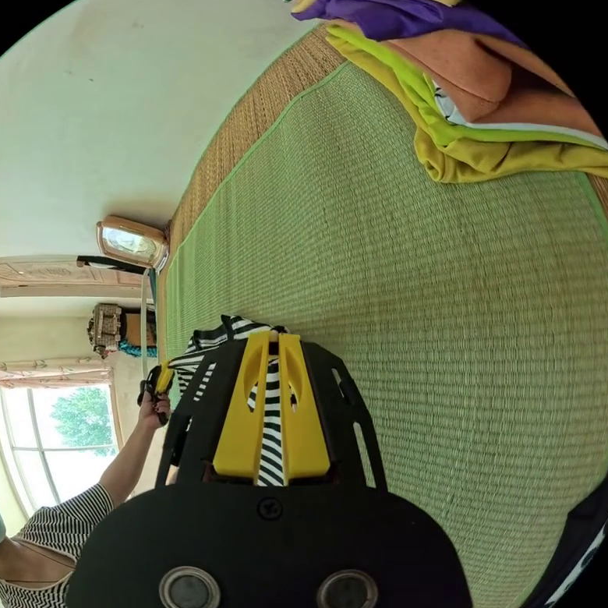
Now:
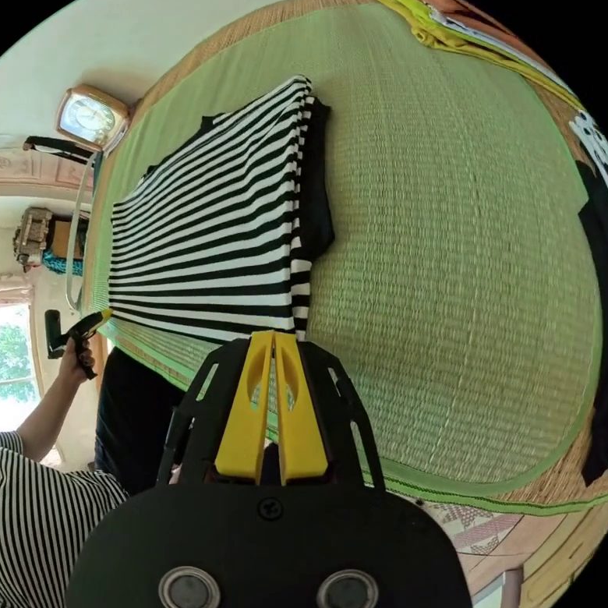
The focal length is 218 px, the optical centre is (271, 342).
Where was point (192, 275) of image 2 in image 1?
hidden
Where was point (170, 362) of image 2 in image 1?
hidden
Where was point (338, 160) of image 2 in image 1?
hidden
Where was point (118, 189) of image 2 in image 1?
[174, 325]
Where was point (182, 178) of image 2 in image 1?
hidden
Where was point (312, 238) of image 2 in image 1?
hidden
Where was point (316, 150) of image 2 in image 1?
hidden
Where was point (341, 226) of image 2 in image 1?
hidden
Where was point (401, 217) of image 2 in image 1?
hidden
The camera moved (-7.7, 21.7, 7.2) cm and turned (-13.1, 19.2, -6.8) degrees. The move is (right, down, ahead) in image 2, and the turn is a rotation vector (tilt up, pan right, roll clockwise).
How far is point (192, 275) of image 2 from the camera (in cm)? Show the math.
In image 1: hidden, so can't triangulate
Depth by eye ≈ 26.6 cm
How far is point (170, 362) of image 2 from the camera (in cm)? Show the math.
In image 1: hidden, so can't triangulate
Depth by eye ≈ 31.7 cm
